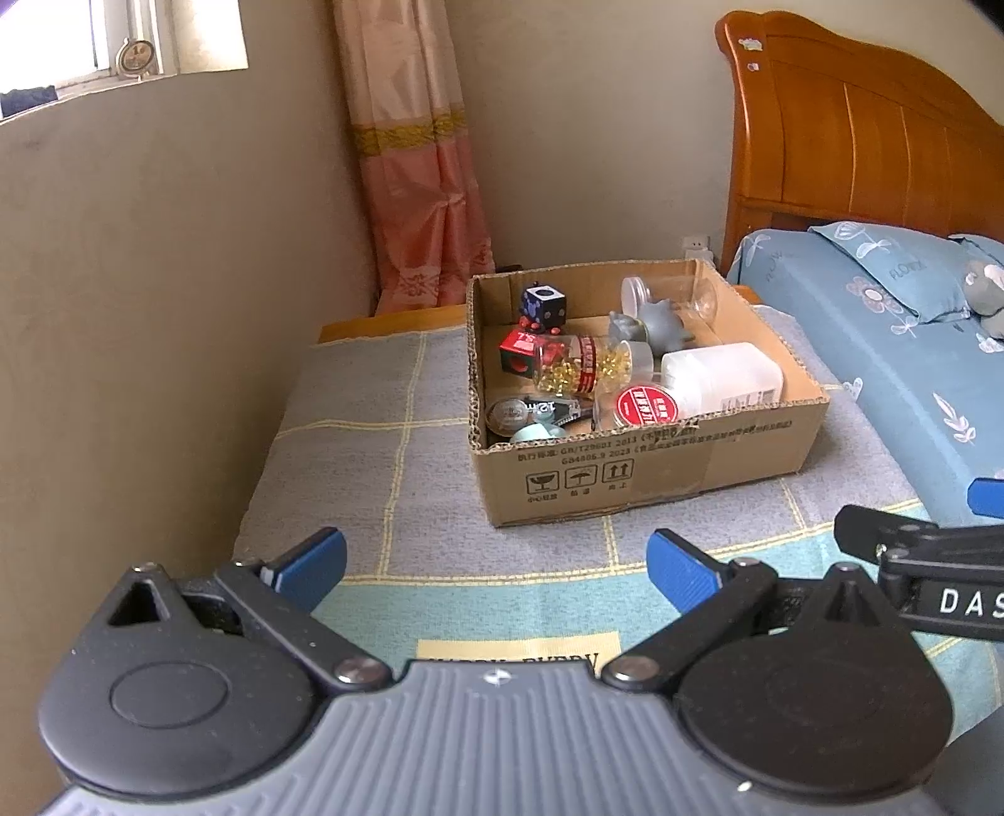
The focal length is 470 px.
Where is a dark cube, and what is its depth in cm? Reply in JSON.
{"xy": [543, 306], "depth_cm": 41.6}
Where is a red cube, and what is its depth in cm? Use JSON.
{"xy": [521, 355], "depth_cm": 39.4}
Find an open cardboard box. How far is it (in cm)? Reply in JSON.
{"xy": [653, 477], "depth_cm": 29.5}
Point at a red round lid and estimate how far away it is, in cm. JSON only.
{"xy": [647, 407], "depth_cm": 31.3}
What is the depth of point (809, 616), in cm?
6.6
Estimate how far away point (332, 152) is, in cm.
71.6
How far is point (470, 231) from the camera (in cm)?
96.9
